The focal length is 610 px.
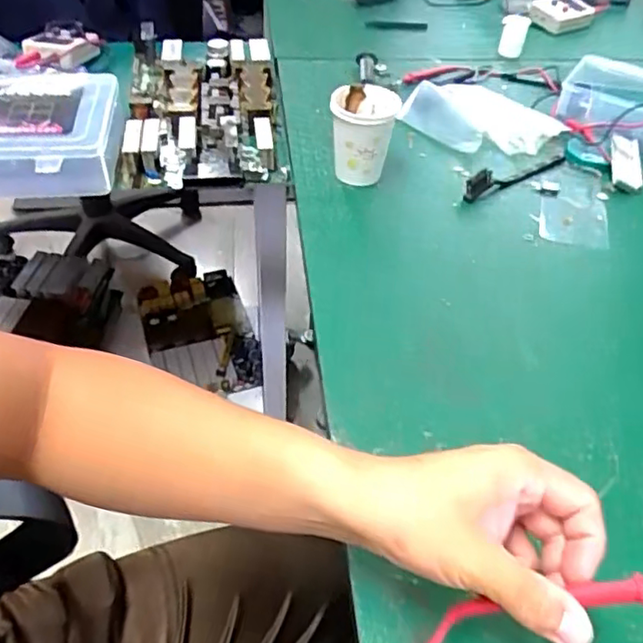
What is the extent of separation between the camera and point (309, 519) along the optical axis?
0.329m

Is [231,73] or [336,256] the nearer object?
[336,256]

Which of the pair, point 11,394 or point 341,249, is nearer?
point 11,394

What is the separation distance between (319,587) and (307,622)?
34mm

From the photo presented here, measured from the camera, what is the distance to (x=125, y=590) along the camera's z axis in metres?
0.535

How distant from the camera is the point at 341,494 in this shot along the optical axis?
1.022ft

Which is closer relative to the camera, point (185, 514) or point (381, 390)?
point (185, 514)

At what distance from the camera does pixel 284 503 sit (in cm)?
33.0

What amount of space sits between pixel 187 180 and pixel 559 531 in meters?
0.510

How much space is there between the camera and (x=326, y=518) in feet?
1.051

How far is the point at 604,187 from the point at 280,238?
43.8 cm

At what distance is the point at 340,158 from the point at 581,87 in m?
0.355

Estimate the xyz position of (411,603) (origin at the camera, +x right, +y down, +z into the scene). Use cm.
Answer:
(5.6, 17.6, 38.0)

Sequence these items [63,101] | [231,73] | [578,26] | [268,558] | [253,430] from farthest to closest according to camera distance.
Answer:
[578,26] > [231,73] > [63,101] > [268,558] > [253,430]

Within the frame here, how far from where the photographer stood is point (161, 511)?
0.373 m

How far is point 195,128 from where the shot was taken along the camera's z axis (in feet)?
2.329

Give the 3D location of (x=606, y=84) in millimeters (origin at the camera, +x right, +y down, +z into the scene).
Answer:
(385, -320, 823)

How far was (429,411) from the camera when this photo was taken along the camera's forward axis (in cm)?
48.9

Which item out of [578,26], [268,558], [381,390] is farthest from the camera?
[578,26]

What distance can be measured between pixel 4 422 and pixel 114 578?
0.260m

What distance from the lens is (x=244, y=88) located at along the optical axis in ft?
2.538

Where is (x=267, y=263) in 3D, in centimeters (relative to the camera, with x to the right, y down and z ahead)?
(-8.4, -9.0, 94.5)

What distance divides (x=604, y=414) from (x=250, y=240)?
1.383 m
